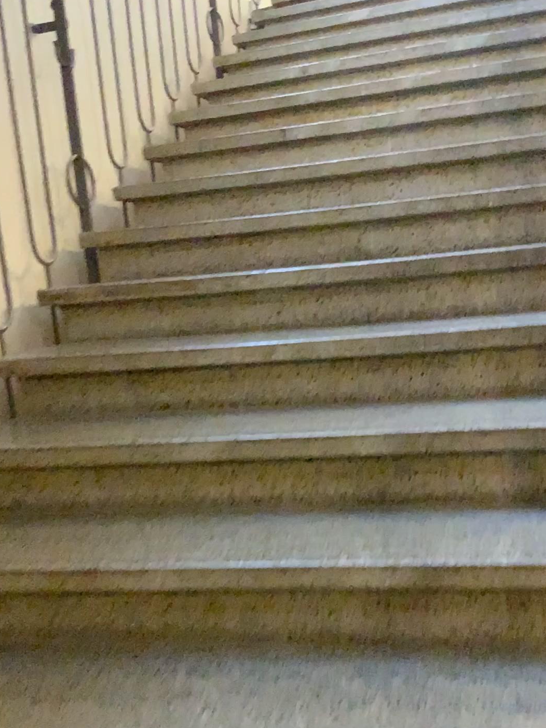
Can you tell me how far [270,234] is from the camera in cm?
263

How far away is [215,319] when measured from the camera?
7.42ft

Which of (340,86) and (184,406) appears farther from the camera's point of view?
(340,86)

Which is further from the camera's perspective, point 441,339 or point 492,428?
point 441,339

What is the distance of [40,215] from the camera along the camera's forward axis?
2732 mm

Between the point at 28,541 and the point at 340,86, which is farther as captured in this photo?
the point at 340,86

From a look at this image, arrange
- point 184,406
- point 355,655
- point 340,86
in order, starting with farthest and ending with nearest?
1. point 340,86
2. point 184,406
3. point 355,655

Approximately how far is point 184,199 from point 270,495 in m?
1.58

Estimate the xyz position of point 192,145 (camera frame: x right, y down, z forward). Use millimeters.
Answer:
(-330, -896, 3454)

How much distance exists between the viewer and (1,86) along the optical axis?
2.55 metres

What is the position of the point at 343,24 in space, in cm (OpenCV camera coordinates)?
(37, -173, 432)

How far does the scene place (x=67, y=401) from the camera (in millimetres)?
2166

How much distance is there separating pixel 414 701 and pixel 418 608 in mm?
192

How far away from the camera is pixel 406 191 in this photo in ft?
8.57

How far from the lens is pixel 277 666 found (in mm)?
1426

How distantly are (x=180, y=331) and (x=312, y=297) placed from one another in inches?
14.9

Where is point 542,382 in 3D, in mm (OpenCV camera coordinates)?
(614, 42, 1864)

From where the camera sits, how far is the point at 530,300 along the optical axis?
213 cm

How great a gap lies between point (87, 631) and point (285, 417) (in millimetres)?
605

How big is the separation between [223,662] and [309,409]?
0.61 m

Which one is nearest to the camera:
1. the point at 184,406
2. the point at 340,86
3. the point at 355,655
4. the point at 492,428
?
the point at 355,655

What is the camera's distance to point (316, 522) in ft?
5.39

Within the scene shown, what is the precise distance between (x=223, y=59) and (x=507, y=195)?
2309mm
